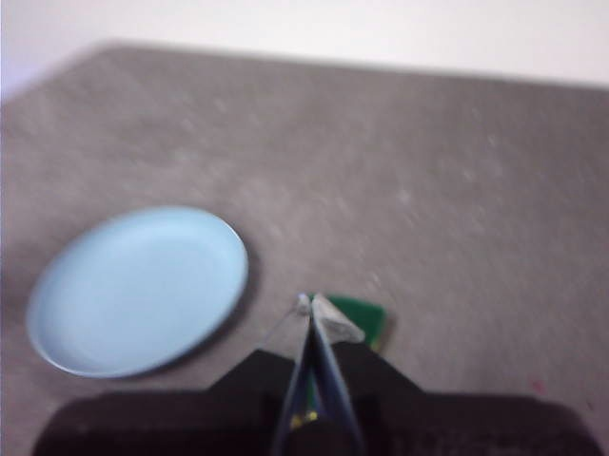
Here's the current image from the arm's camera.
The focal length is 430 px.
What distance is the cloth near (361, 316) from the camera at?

361 millimetres

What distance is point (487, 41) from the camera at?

674 millimetres

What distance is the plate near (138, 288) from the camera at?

435 millimetres

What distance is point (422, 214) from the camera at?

488 millimetres

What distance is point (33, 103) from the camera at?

772 millimetres

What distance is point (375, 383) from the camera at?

82 millimetres

